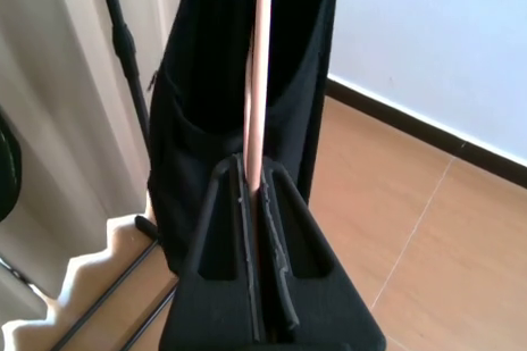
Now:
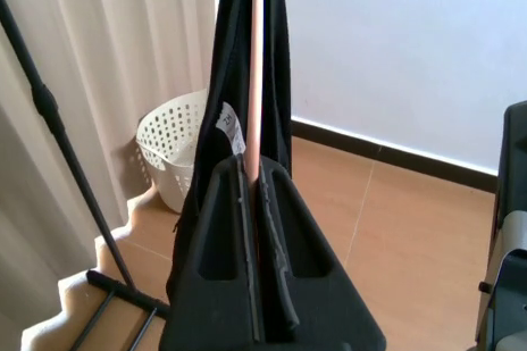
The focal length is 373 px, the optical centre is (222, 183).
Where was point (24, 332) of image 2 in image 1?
[71, 260]
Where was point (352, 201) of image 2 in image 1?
[418, 196]
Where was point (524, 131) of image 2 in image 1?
out of view
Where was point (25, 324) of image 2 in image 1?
[73, 253]
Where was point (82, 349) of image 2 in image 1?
[121, 287]
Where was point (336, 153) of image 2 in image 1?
[411, 141]
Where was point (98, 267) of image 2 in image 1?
[146, 213]
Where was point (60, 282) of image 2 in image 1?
[109, 221]
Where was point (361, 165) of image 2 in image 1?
[437, 158]
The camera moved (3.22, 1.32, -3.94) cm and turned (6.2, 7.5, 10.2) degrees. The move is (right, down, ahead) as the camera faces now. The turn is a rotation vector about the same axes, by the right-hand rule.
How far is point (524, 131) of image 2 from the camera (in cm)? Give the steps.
In image 1: out of view, so can't triangulate
Estimated depth ~ 44.2 cm
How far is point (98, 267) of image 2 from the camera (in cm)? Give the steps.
In image 1: (146, 213)
Lens distortion: small
Without the rotation = (146, 213) rotated by (-6.2, -7.5, -10.2) degrees = (103, 274)
Parallax in y = 274 - 267 = 7 px, too small to triangulate
Estimated depth ~ 130.8 cm
